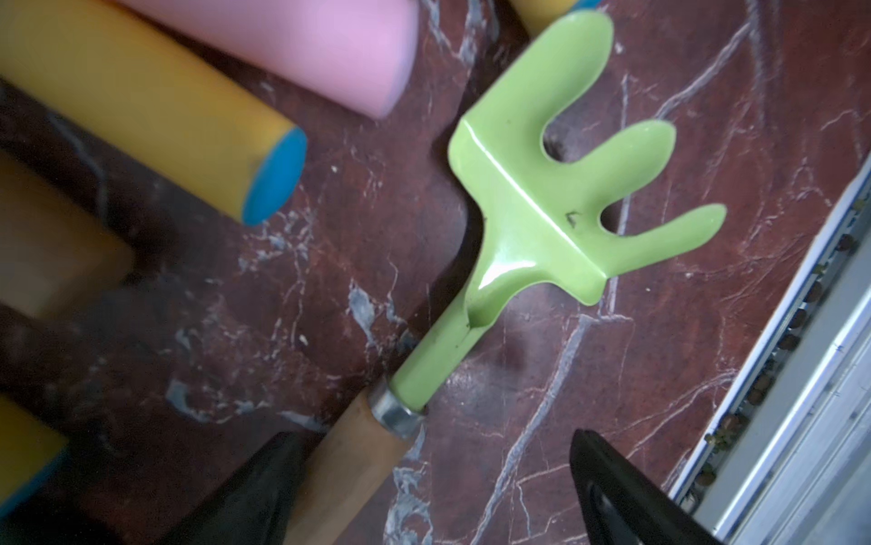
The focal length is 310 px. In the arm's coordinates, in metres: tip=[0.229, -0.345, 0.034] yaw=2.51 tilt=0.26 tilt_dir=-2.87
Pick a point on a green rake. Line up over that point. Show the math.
Green rake: pixel (532, 189)
Going straight down, the gripper lands at: (426, 400)
Gap right in the image ≈ 0.030 m
Gap up in the image ≈ 0.072 m
Image right, in the arm's axes = (cos(yaw), sin(yaw)) = (cos(2.51), sin(2.51)) = (-0.807, 0.590)
Image up, in the arm's axes = (-sin(yaw), cos(yaw)) = (-0.590, -0.807)
Move = gap right × image right + gap up × image up = 0.030 × (-0.807, 0.590) + 0.072 × (-0.590, -0.807) = (-0.067, -0.040) m
Target = tip + move = (0.229, -0.345) + (-0.067, -0.040) = (0.162, -0.385) m
Length of the move = √((-0.067)² + (-0.040)²) = 0.078 m
Lined up before the move (within 0.02 m)? 0.078 ≥ 0.02, so no
